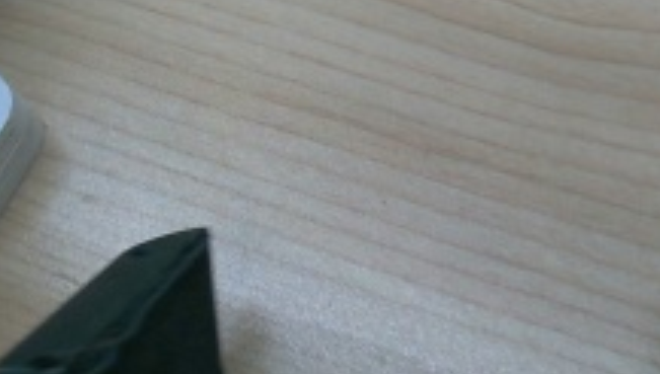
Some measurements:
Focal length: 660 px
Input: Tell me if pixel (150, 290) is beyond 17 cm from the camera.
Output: No
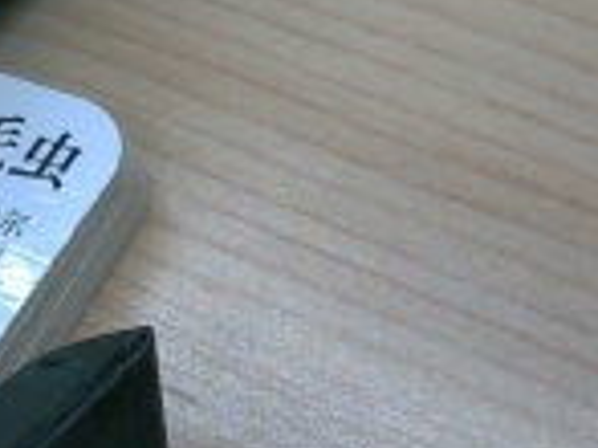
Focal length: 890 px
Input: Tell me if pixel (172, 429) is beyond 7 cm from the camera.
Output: Yes
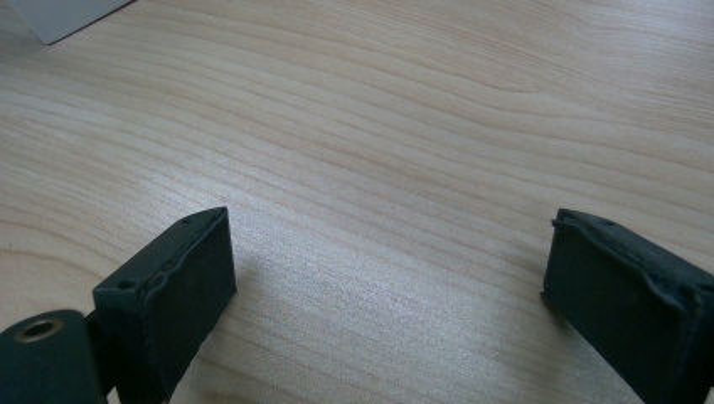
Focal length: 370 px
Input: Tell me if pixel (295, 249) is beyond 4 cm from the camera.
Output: Yes
